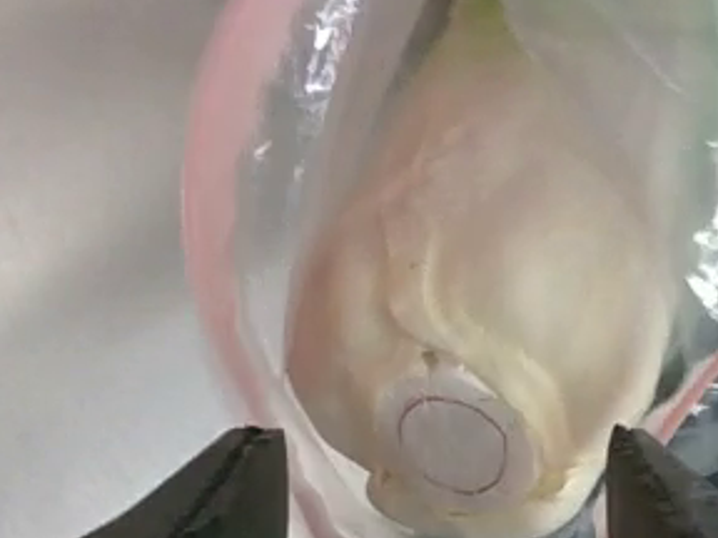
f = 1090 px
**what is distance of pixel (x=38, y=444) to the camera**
about 32.7 cm

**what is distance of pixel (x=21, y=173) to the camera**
about 32.9 cm

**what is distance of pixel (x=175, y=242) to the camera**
about 35.0 cm

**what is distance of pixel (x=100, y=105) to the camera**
about 34.1 cm

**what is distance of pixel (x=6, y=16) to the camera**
about 33.0 cm

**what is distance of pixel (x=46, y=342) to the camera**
about 33.0 cm

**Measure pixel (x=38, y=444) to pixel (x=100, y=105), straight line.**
about 10.4 cm

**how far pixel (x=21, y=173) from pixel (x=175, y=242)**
about 5.0 cm

